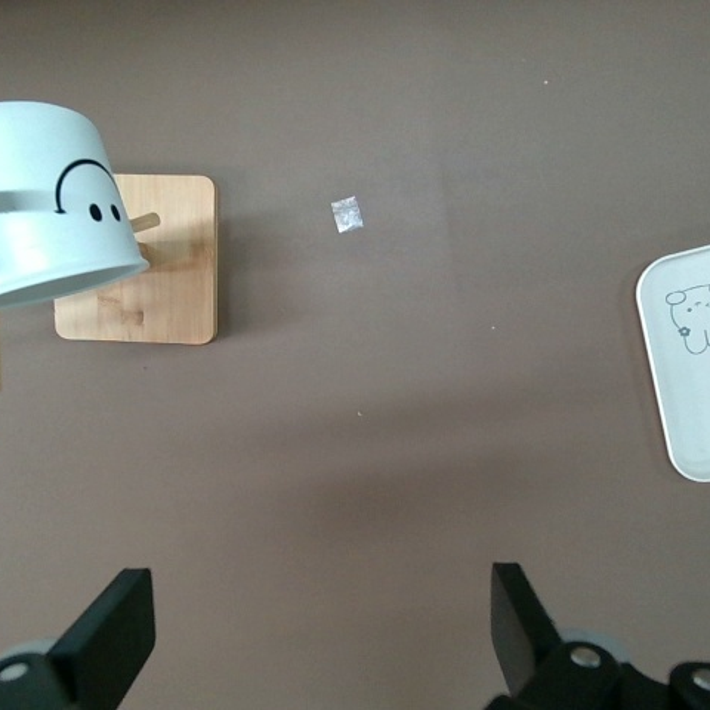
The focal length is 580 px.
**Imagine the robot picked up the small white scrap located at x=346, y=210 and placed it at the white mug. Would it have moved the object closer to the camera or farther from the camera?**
Closer.

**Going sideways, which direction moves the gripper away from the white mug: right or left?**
Right.

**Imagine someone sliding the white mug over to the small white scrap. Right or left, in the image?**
Right.

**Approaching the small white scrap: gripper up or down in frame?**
Up.

